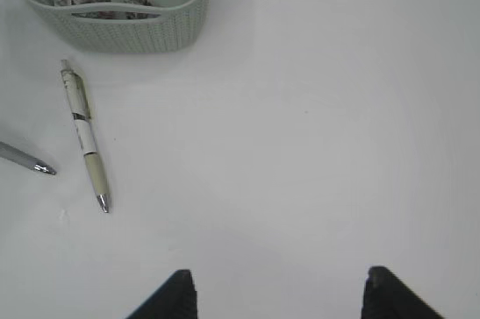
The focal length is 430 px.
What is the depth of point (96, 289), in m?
0.378
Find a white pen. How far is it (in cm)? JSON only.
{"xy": [73, 81], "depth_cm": 39.9}
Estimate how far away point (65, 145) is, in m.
0.396
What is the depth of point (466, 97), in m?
0.462
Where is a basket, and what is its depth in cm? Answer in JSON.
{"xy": [172, 27], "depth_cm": 36.6}
